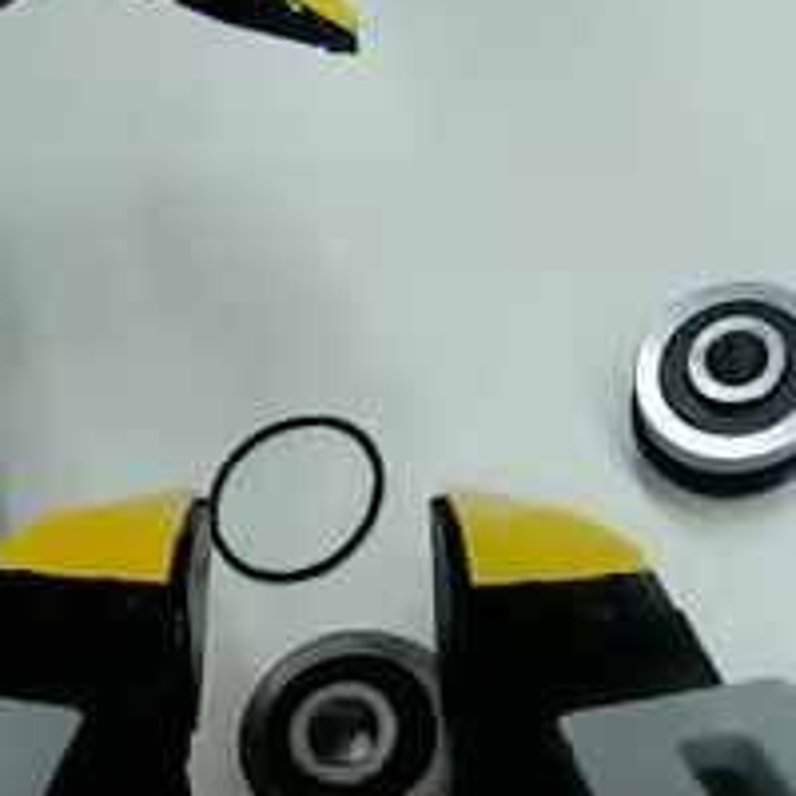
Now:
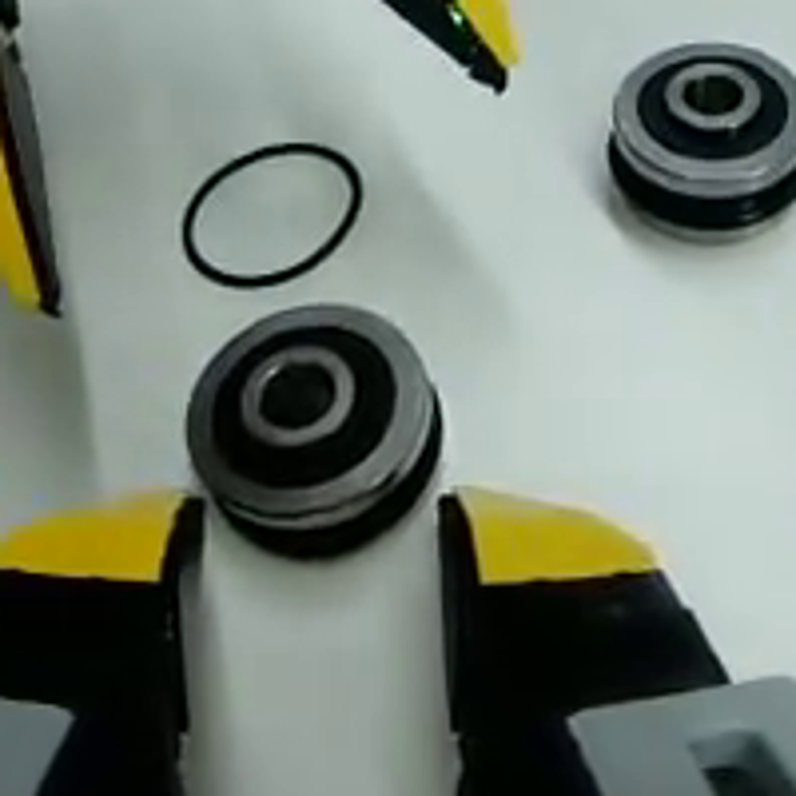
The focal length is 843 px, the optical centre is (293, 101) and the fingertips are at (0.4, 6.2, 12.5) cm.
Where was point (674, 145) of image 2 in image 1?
[706, 424]
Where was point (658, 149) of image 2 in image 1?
[685, 428]
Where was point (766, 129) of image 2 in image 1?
[795, 393]
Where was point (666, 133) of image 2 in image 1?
[695, 410]
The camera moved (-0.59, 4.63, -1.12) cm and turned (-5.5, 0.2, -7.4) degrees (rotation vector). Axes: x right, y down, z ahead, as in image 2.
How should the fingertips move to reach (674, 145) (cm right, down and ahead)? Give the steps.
In image 1: (706, 424)
Lens distortion: too large to triangulate
Estimated depth: about 14.9 cm
Right of the camera: about 7.2 cm
Down from the camera: about 0.8 cm
Offset = (right, down, depth) - fingertips = (7.2, 0.8, 14.9) - (0.4, 6.2, 12.5) = (6.8, -5.4, 2.4) cm
Is that point where the fingertips would close? no
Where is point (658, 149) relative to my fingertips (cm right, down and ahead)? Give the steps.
In image 1: (685, 428)
Lens distortion: too large to triangulate
Estimated depth: about 15.0 cm
Right of the camera: about 6.9 cm
Down from the camera: about 0.9 cm
Offset = (right, down, depth) - fingertips = (6.9, 0.9, 15.0) - (0.4, 6.2, 12.5) = (6.5, -5.3, 2.5) cm
Is that point where the fingertips would close? no
